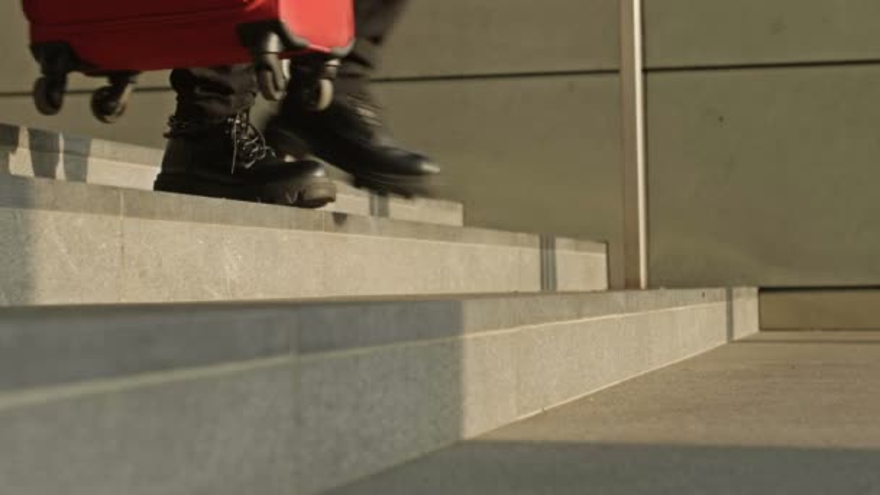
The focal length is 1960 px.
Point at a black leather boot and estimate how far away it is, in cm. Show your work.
Pixel: (238, 167)
Edge pixels: (167, 148), (335, 191)
Size in pixels = sqrt((335 - 167)^2 + (191 - 148)^2) = 173 px
Real size: about 27.8 cm
Depth = focal length * real size / size in pixels = 1960 * 27.8 / 173 = 315.0 cm
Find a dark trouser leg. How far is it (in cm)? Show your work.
Pixel: (213, 91)
Edge pixels: (177, 96), (255, 86)
Size in pixels = sqrt((255 - 177)^2 + (96 - 86)^2) = 79 px
Real size: about 12.6 cm
Depth = focal length * real size / size in pixels = 1960 * 12.6 / 79 = 312.6 cm
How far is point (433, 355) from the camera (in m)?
2.469
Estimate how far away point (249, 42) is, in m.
2.923
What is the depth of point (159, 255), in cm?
271.5
